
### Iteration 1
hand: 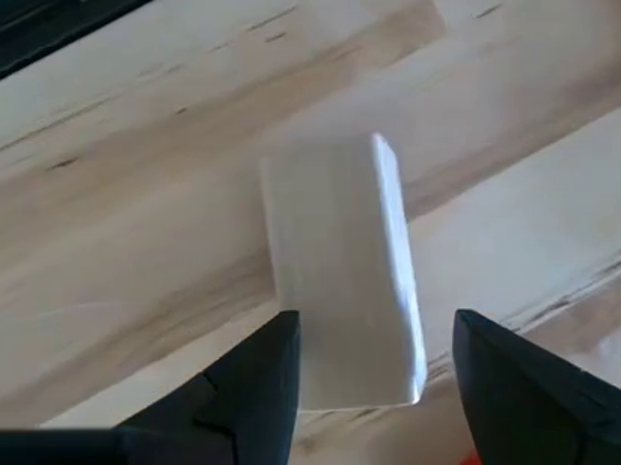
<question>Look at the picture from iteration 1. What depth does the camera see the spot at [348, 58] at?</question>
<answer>About 0.145 m.</answer>
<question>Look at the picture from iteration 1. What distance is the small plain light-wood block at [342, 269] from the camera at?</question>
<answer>About 0.117 m.</answer>

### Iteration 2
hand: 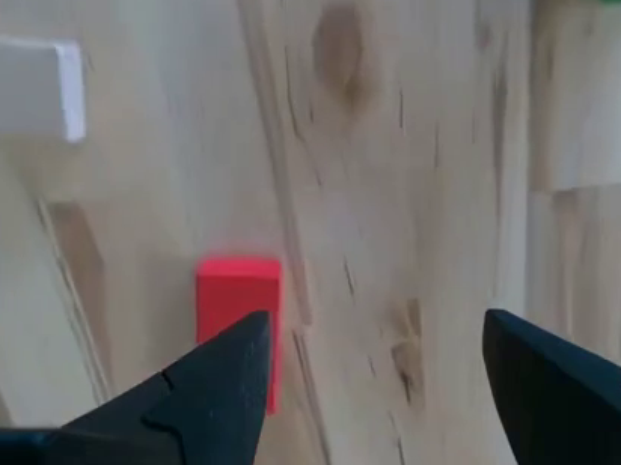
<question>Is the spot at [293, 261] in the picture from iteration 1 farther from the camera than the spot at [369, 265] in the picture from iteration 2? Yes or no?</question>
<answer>No.</answer>

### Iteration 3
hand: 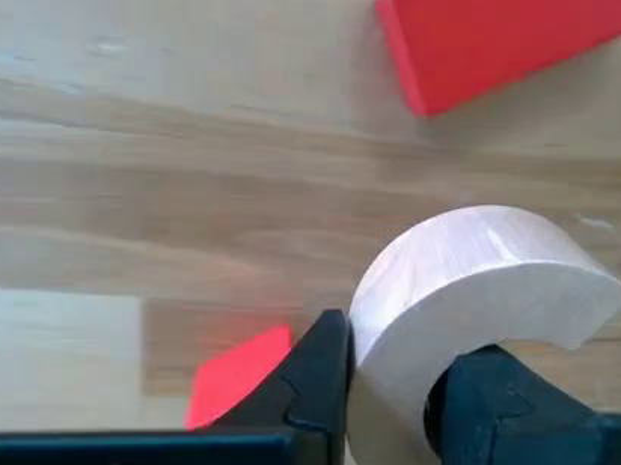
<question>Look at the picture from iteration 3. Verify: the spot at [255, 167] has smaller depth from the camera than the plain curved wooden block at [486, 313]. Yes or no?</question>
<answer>No.</answer>

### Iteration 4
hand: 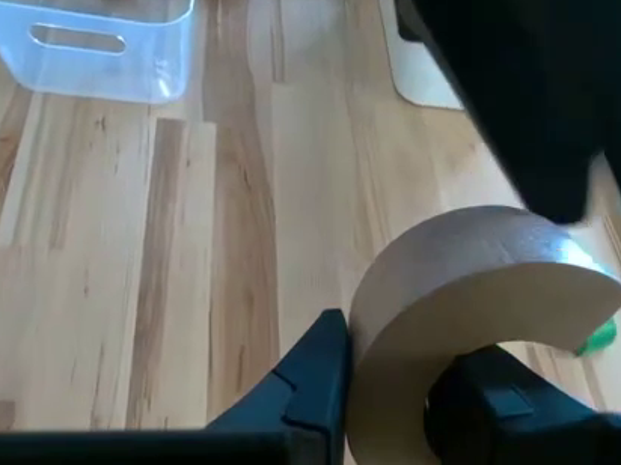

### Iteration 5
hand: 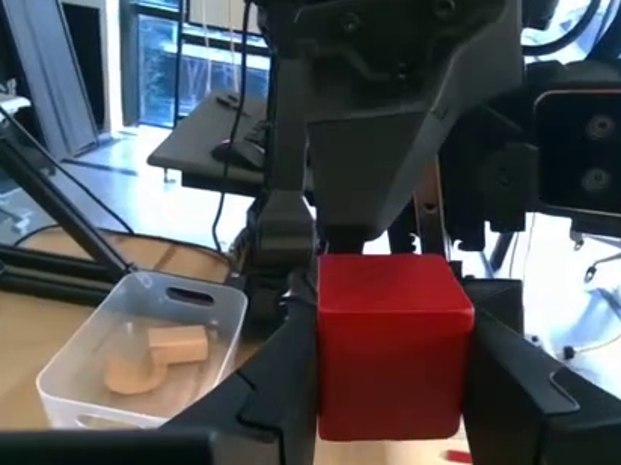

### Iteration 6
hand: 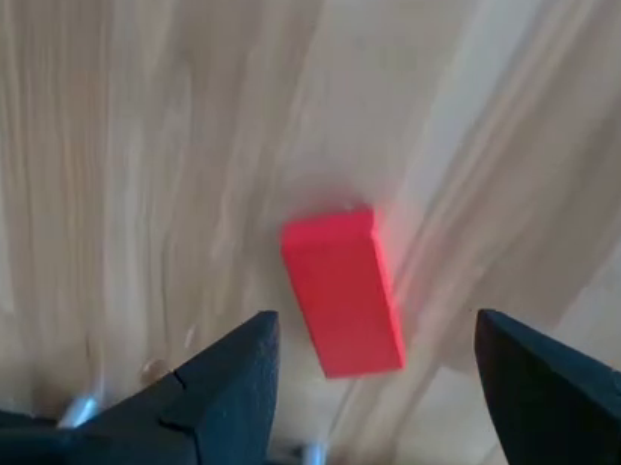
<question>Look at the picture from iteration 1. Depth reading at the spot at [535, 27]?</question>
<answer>About 0.144 m.</answer>
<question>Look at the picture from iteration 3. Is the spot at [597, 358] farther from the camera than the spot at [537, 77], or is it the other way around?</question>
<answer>The spot at [597, 358].</answer>
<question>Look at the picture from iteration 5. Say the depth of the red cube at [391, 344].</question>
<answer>About 0.089 m.</answer>
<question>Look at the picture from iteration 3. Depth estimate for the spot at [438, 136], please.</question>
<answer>About 0.132 m.</answer>
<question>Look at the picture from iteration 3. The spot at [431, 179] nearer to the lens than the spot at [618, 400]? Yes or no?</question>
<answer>Yes.</answer>
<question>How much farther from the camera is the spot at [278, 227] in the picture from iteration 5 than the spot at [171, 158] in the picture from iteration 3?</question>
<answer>0.413 m.</answer>
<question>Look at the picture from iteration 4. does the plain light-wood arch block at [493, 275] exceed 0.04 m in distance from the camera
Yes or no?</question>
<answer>Yes.</answer>
